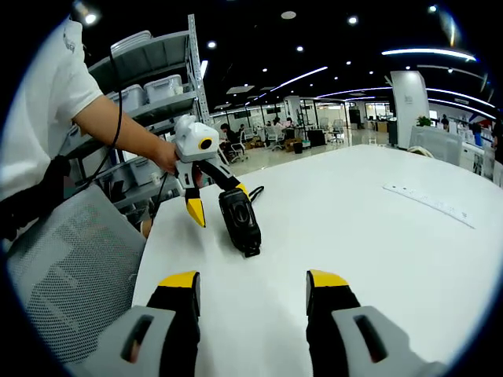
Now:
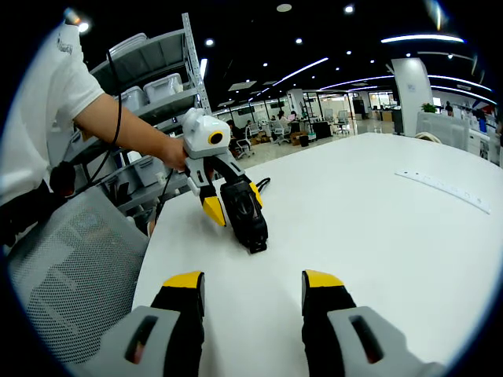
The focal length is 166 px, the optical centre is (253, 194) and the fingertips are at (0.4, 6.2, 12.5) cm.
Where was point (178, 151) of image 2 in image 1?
[169, 154]
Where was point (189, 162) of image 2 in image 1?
[179, 164]
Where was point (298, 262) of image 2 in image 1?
[289, 267]
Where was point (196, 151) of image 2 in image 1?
[187, 156]
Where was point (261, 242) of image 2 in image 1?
[254, 247]
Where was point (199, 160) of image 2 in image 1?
[189, 164]
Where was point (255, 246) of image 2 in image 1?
[250, 250]
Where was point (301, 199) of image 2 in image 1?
[293, 208]
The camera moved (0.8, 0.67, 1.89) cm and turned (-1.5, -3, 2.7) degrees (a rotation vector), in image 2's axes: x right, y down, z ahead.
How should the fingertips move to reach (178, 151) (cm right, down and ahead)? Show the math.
Same point in image 1: (169, 154)
Lens distortion: too large to triangulate
Depth by eye ~ 28.8 cm
Right of the camera ~ -14.5 cm
Down from the camera ~ -8.2 cm
From the fingertips = (right, down, depth) - fingertips = (-14.5, -8.2, 28.8) - (0.4, 6.2, 12.5) = (-14.9, -14.4, 16.3) cm
Is that point where the fingertips would close? no
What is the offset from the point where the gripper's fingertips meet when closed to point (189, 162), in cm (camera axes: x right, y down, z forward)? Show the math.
Same point in image 1: (179, 164)
Lens distortion: small
Without the rotation = (179, 164) rotated by (1.5, 3, -2.7) degrees = (187, 163)
Parallax in x = 187 - 189 = -2 px, too small to triangulate
Depth by eye ~ 27.3 cm
Right of the camera ~ -11.2 cm
Down from the camera ~ -5.6 cm
From the fingertips = (right, down, depth) - fingertips = (-11.2, -5.6, 27.3) - (0.4, 6.2, 12.5) = (-11.6, -11.8, 14.8) cm
Is that point where the fingertips would close? no
